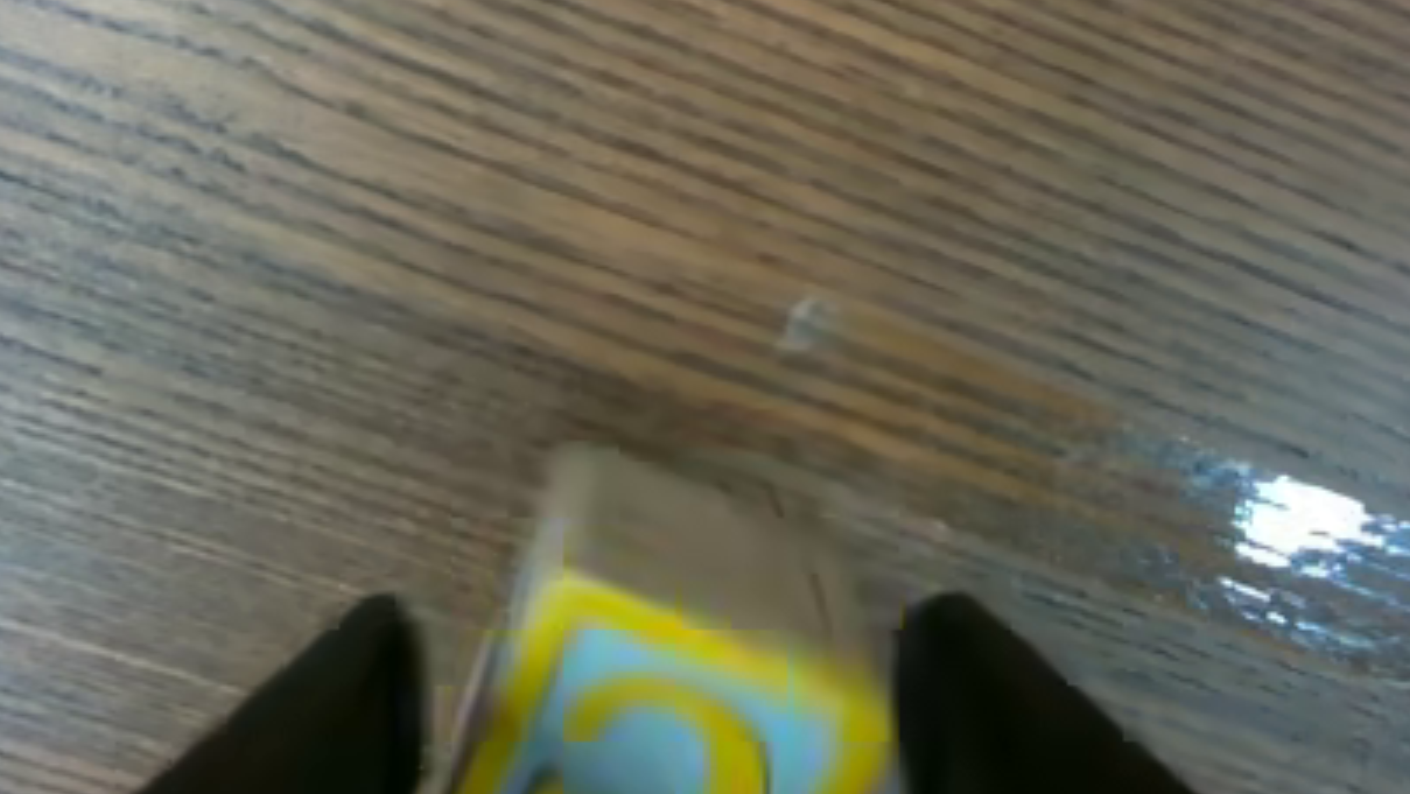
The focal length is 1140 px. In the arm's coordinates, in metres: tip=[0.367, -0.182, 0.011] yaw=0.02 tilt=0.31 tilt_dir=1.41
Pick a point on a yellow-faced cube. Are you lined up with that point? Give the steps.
Yellow-faced cube: pixel (659, 750)
Where the gripper would land: (669, 656)
Offset right in the picture ≈ -0.001 m
Offset up in the picture ≈ -0.004 m
Picture right, in the arm's axes = (cos(yaw), sin(yaw)) = (cos(0.02), sin(0.02)) = (1.000, 0.020)
Picture up, in the arm's axes = (-sin(yaw), cos(yaw)) = (-0.020, 1.000)
Move = offset right * picture right + offset up * picture up = -0.001 * (1.000, 0.020) + (-0.004) * (-0.020, 1.000) = (-0.001, -0.004) m
New position = tip + move = (0.367, -0.182) + (-0.001, -0.004) = (0.366, -0.186) m
Length of the move = sqrt((-0.001)^2 + (-0.004)^2) = 0.004 m
Lined up (within 0.02 m)? 0.004 < 0.02, so yes
